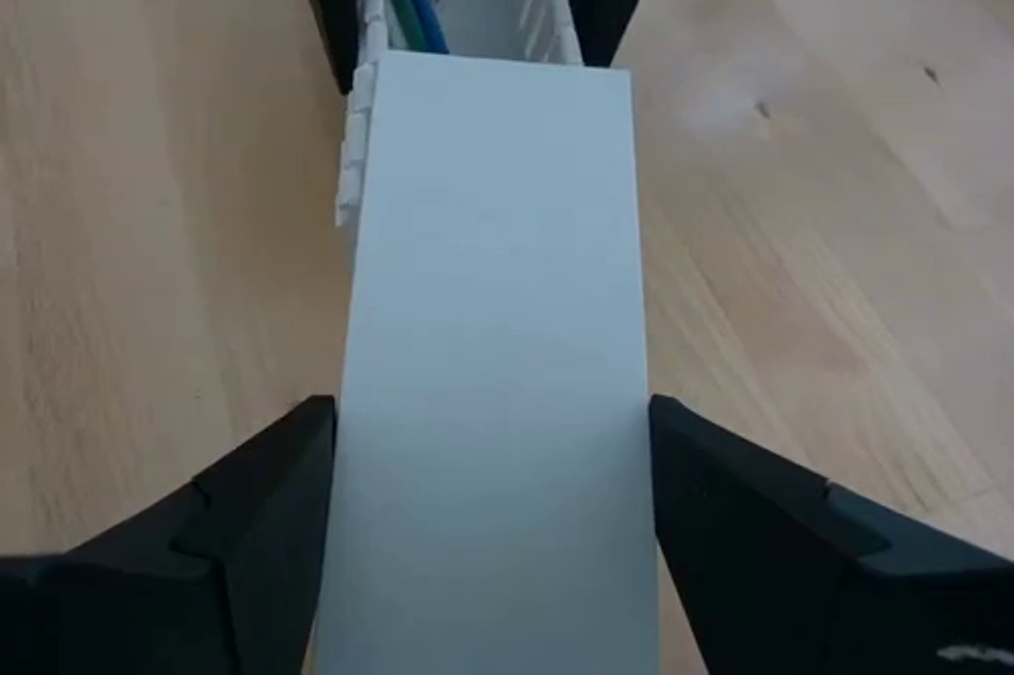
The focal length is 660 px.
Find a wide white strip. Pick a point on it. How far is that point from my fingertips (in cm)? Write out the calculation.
Where the fingertips would meet: at (482, 427), depth ~ 10.9 cm
Wide white strip: at (490, 563), depth ~ 10.2 cm
Forward = object depth - fingertip depth = 10.2 - 10.9 = -0.7 cm
Right of the fingertips ~ 0.1 cm
Down from the fingertips ~ 2.0 cm
Total distance = sqrt(forward**2 + right**2 + down**2) = sqrt((-0.7)**2 + 0.1**2 + 2.0**2) = 2.1 cm
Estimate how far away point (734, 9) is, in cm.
25.4
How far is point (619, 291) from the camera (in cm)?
12.0
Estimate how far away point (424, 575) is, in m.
0.101
